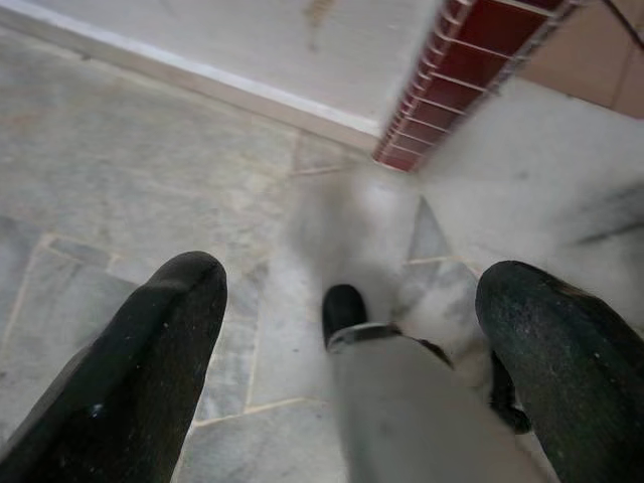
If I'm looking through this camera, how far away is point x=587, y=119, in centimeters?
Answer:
67.5cm.
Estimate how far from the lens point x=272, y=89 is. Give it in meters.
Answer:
Roughly 0.572m.
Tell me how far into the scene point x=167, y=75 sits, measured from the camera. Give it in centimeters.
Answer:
Maybe 63.7cm.
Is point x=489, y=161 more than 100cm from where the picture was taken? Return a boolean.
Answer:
False
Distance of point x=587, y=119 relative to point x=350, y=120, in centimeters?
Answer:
About 41.5cm apart.
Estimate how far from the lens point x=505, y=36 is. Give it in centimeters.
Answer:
It's about 25.3cm away.
